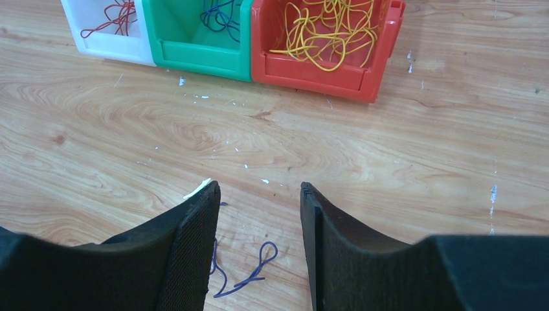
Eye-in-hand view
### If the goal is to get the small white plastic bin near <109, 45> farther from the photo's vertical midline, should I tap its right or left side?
Right

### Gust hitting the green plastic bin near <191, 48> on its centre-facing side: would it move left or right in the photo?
Left

